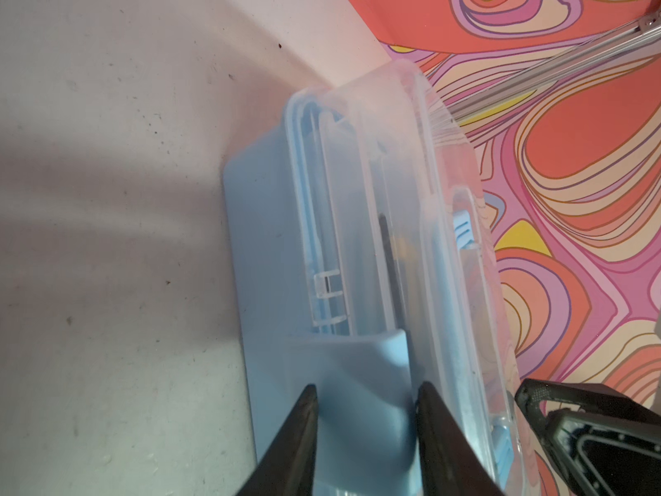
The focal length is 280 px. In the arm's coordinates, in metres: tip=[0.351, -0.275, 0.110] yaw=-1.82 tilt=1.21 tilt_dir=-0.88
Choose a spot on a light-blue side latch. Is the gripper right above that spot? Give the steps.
Light-blue side latch: at (353, 365)
Spot straight below the gripper: (363, 404)
Gap right in the image ~ -0.011 m
Gap up in the image ~ 0.012 m
Image right, in the arm's axes = (cos(yaw), sin(yaw)) = (cos(-1.82), sin(-1.82)) = (-0.247, -0.969)
Image up, in the arm's axes = (-sin(yaw), cos(yaw)) = (0.969, -0.247)
Move = gap right * image right + gap up * image up = -0.011 * (-0.247, -0.969) + 0.012 * (0.969, -0.247) = (0.014, 0.008) m
Target = tip + move = (0.351, -0.275) + (0.014, 0.008) = (0.365, -0.267) m
Distance to move = sqrt(0.014**2 + 0.008**2) = 0.016 m
Lined up (within 0.02 m)? 0.016 < 0.02, so yes
